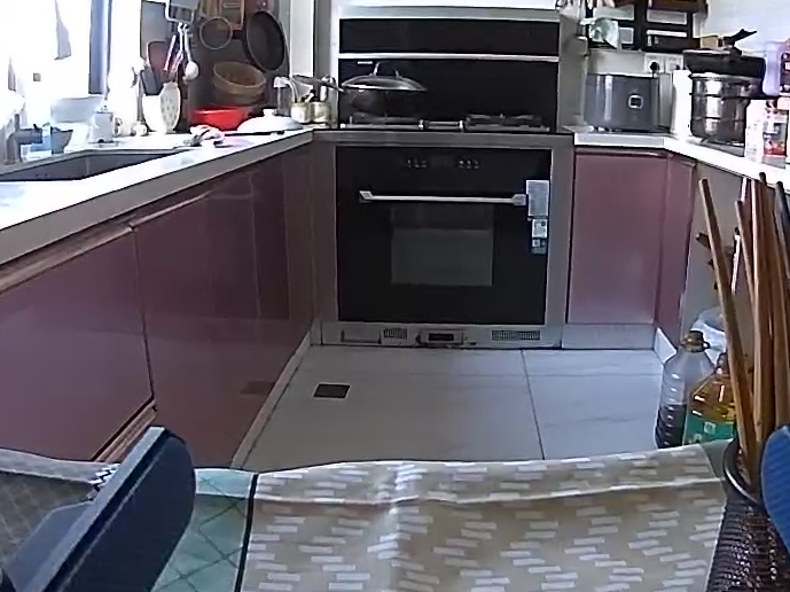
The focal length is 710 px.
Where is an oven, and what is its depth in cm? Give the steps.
Position in the image: (451, 228)
Edge pixels: (322, 235), (567, 240)
Size in pixels = √((567 − 322)² + (240 − 235)²) = 245 px
Actual size ≈ 85.0 cm
Depth = focal length × actual size / size in pixels = 710 × 85.0 / 245 = 246.3 cm
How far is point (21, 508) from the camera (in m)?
0.311
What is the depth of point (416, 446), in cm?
183.1
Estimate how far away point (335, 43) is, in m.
2.773
